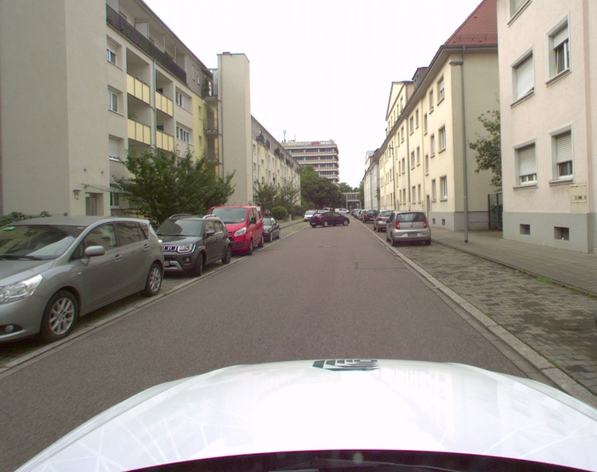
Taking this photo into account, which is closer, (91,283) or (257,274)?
(91,283)

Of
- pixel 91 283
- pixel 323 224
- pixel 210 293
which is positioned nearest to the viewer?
pixel 91 283

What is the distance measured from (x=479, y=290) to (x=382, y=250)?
7.78 m

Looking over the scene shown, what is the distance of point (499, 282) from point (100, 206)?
14.1 m

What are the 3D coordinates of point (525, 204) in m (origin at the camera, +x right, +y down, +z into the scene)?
(8.10, -1.07, 13.24)

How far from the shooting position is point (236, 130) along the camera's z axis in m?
37.4

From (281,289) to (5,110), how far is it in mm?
12098

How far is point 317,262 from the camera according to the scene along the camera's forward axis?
11861mm

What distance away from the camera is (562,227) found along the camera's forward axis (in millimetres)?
11088

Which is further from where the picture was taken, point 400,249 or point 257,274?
point 400,249

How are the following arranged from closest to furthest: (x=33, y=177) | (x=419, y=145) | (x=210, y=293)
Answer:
1. (x=210, y=293)
2. (x=33, y=177)
3. (x=419, y=145)

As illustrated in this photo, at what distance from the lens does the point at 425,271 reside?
938 cm

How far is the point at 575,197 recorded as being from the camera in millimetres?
10197

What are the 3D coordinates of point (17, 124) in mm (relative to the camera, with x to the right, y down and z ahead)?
(-9075, -3643, 13805)

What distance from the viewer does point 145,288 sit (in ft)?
27.1

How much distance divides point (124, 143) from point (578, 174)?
23533 mm

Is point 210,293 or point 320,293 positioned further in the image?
point 210,293

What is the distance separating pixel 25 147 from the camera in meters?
13.8

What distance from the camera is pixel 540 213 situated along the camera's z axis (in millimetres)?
12089

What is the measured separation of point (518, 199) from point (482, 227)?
26.4 feet

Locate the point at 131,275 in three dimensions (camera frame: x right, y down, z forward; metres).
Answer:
(-3.00, 0.68, 7.70)

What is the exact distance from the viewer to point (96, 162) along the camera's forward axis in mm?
15258

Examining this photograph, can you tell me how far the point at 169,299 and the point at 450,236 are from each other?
48.0 feet
